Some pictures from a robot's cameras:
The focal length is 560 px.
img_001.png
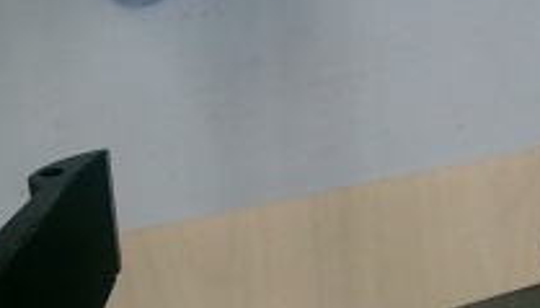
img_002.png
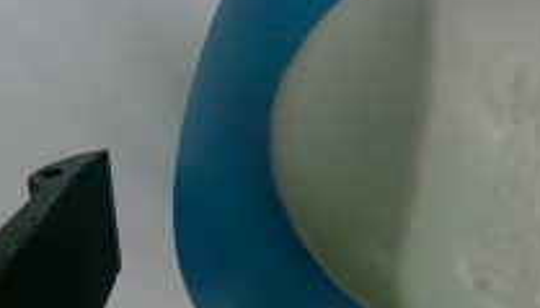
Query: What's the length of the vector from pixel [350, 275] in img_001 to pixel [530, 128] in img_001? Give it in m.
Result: 0.165 m.
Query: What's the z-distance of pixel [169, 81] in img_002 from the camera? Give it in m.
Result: 0.231 m.
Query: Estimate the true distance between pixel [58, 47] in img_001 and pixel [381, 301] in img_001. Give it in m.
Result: 0.262 m.
